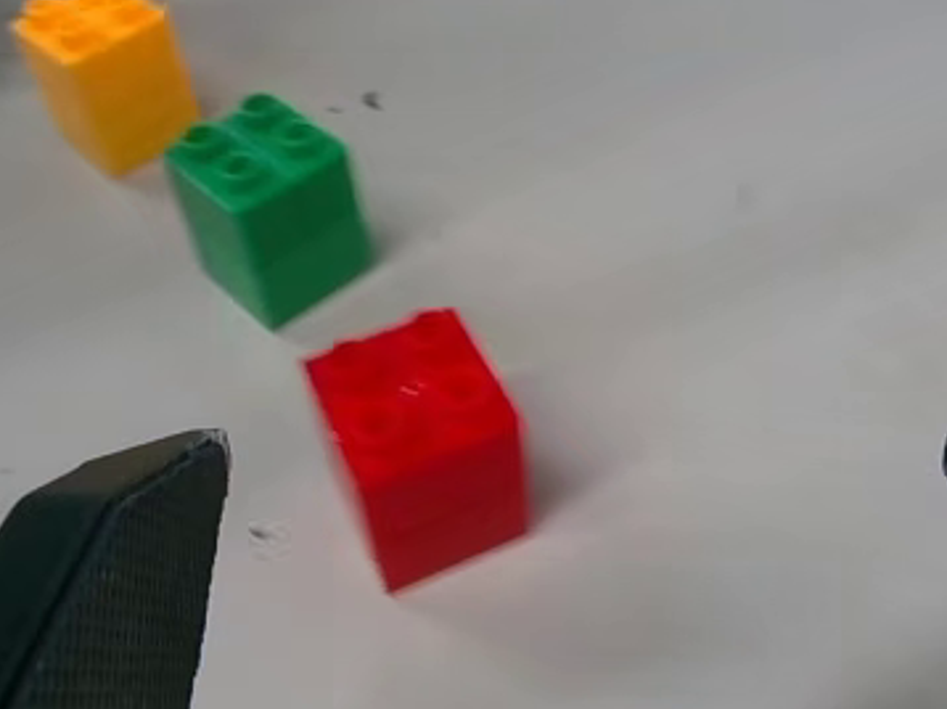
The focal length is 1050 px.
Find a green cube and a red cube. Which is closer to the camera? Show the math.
Green cube: at (265, 183), depth ~ 22.1 cm
Red cube: at (424, 421), depth ~ 17.6 cm
Compare the depths: 17.6 < 22.1
Closer to the camera: red cube
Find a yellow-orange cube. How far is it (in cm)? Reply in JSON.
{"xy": [99, 46], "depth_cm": 25.9}
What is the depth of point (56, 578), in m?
0.07
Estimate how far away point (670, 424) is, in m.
0.20
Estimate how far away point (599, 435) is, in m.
0.21
